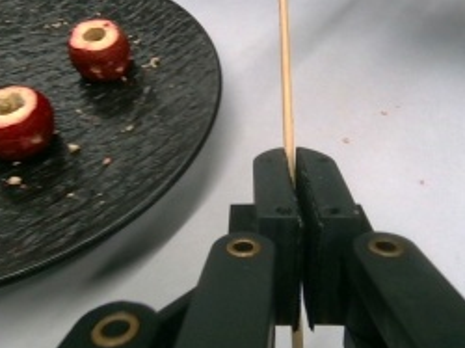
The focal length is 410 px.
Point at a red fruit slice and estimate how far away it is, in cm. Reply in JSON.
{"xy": [12, 116], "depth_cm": 15.8}
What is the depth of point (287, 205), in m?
0.082
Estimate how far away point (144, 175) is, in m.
0.156
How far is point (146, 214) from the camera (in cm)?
16.7
